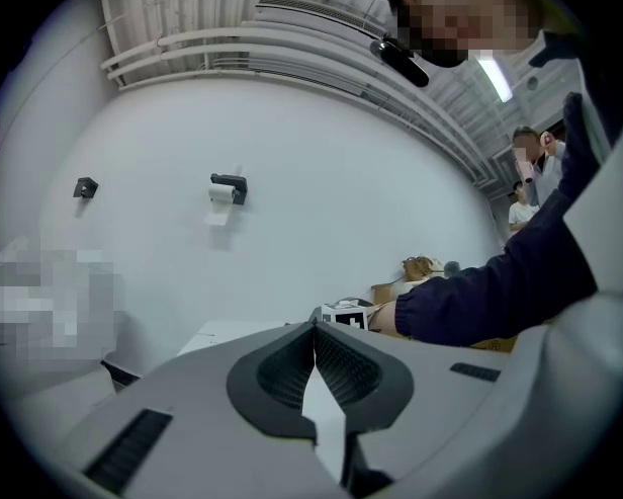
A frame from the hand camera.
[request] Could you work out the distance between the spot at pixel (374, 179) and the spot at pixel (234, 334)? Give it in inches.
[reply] About 46.5 inches
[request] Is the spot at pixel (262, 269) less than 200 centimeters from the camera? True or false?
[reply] True
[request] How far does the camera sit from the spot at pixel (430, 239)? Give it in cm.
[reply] About 104.7 centimeters
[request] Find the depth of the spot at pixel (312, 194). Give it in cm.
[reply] About 81.9 centimeters
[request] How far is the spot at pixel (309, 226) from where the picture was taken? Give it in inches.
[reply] About 30.4 inches
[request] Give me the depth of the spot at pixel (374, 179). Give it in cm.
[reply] About 99.6 centimeters
